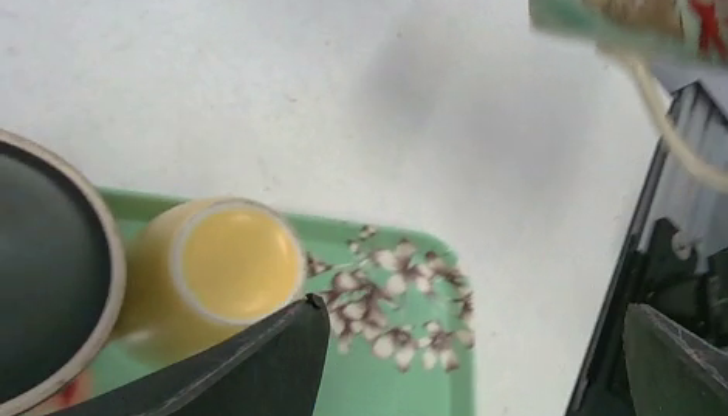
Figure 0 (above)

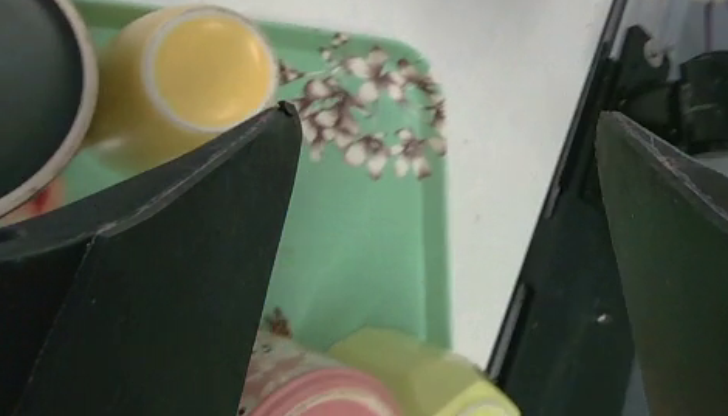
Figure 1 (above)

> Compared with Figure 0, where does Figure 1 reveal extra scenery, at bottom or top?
bottom
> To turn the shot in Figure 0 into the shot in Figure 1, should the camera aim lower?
yes
